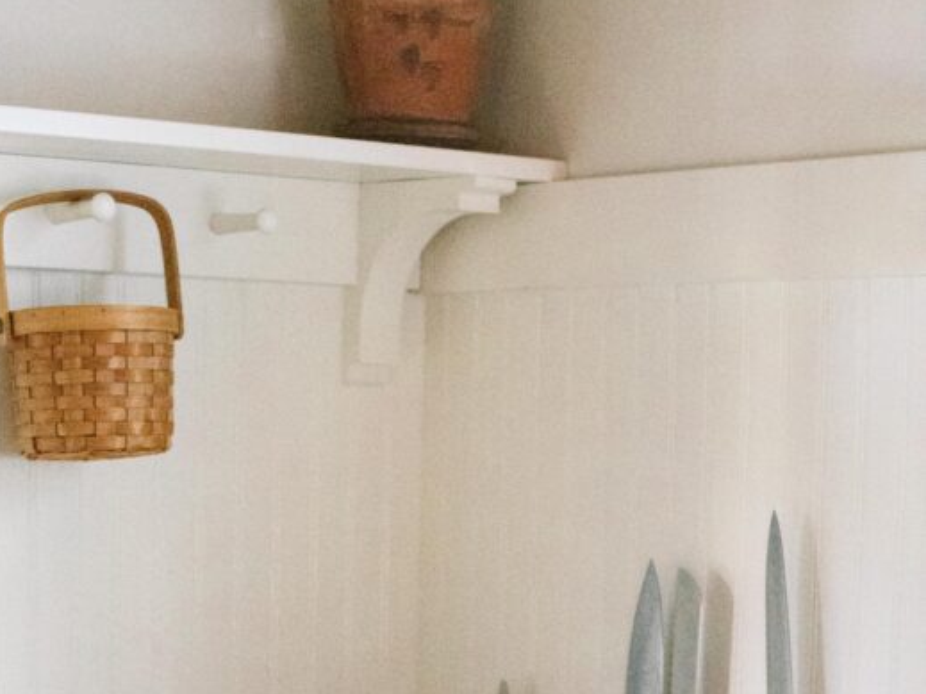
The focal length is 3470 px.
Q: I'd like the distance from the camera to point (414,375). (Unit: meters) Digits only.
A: 2.86
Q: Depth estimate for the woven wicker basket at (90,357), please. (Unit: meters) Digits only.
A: 2.48
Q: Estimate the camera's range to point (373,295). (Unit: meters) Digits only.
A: 2.79
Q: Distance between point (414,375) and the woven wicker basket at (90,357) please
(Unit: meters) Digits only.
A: 0.45
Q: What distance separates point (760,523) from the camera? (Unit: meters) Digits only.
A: 2.55
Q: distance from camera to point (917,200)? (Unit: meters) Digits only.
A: 2.41
